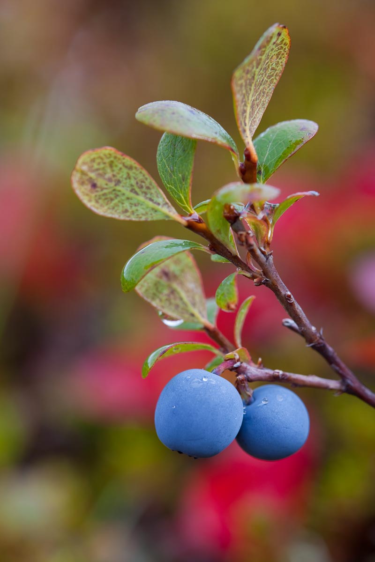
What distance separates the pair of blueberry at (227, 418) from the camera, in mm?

83 mm

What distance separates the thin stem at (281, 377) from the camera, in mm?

91 mm

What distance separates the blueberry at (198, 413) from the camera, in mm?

83 mm

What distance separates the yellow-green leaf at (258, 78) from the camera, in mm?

79 mm

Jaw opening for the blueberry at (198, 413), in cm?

1 cm

